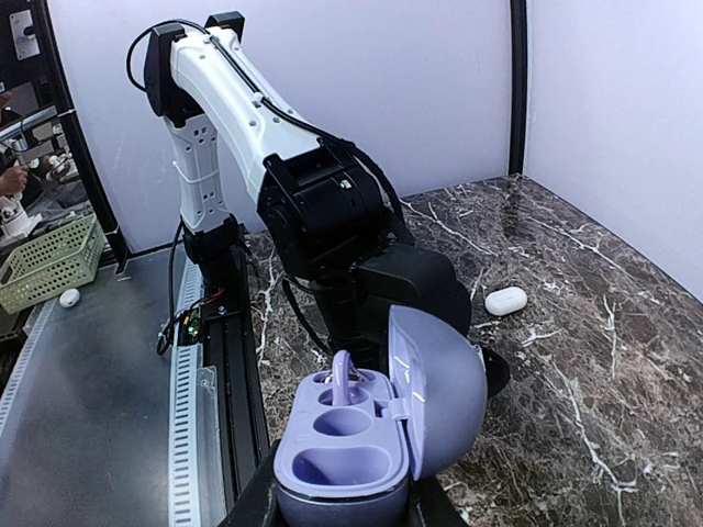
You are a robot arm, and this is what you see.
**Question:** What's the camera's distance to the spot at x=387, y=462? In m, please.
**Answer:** 0.067 m or so.

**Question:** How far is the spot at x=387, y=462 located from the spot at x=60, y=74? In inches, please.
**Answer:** ~32.5 in

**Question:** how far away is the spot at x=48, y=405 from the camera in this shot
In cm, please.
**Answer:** 43.9 cm or so.

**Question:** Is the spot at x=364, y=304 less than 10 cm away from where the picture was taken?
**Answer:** no

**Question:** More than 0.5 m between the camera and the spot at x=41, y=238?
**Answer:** yes

